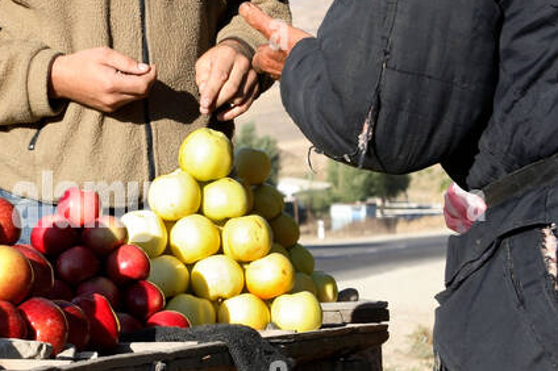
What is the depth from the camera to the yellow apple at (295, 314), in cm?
365.4
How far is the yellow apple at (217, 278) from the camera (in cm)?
372.9
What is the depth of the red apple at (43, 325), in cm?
268.2
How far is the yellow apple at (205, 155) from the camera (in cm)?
385.4
